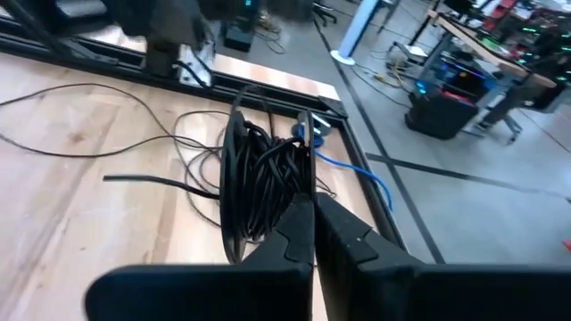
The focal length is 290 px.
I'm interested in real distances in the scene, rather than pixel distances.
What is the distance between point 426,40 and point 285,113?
12.998 feet

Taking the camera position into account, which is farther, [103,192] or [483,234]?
[483,234]

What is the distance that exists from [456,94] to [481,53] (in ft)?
1.271

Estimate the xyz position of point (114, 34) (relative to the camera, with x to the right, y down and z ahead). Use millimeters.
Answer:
(-338, -247, 568)

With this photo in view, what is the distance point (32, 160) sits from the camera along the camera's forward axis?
330mm

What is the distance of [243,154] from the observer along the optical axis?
0.132 m

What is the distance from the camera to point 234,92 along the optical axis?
0.549m

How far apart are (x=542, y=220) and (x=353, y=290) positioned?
10.078 ft

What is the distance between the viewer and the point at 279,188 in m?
0.130

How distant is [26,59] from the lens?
1.440 ft

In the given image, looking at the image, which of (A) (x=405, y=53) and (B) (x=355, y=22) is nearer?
(B) (x=355, y=22)

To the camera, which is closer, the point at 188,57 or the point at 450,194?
the point at 188,57

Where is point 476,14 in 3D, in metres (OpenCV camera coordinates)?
(2.066, -1.542, 3.055)

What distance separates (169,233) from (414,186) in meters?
1.981

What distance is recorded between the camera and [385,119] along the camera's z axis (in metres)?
2.589

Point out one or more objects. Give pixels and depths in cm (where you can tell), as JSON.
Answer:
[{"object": "cords", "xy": [263, 178]}, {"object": "table", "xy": [80, 178], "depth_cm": 33.5}]

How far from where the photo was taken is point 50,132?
0.364 meters

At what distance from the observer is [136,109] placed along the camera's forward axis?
0.448 metres
